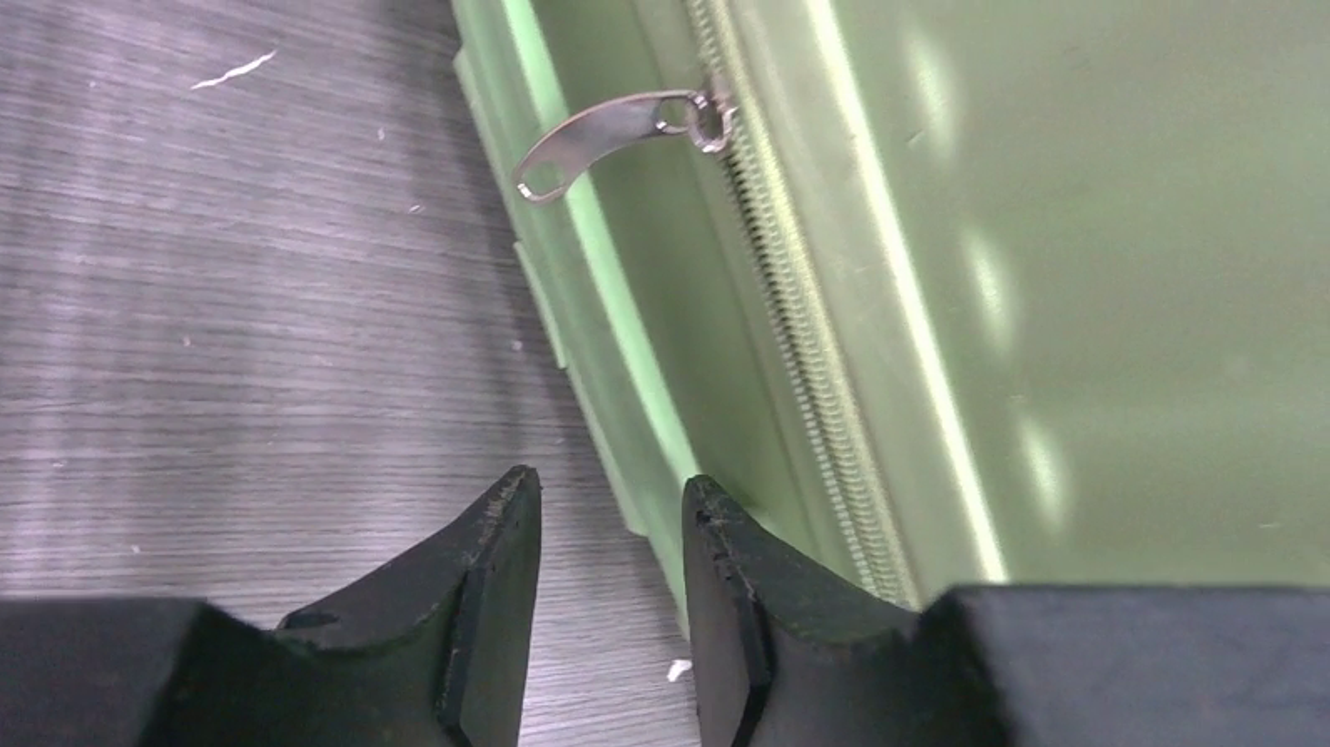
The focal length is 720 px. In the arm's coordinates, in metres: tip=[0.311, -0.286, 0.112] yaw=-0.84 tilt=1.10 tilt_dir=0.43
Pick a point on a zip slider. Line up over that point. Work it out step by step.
Zip slider: pixel (672, 112)
Going straight down, the gripper lands at: (462, 498)
Offset right in the image ≈ -0.006 m (as if seen from straight overhead; perspective puts the point's pixel right of the landing spot)
Offset up in the image ≈ 0.066 m
Image right, in the arm's axes = (cos(yaw), sin(yaw)) = (cos(-0.84), sin(-0.84)) = (0.667, -0.745)
Image up, in the arm's axes = (-sin(yaw), cos(yaw)) = (0.745, 0.667)
Move = offset right · image right + offset up · image up = -0.006 · (0.667, -0.745) + 0.066 · (0.745, 0.667) = (0.045, 0.048) m
Goal = tip + move = (0.311, -0.286) + (0.045, 0.048) = (0.356, -0.238) m
Length of the move = √(0.045² + 0.048²) = 0.066 m
Lined up already (within 0.02 m)? 0.066 ≥ 0.02, so no
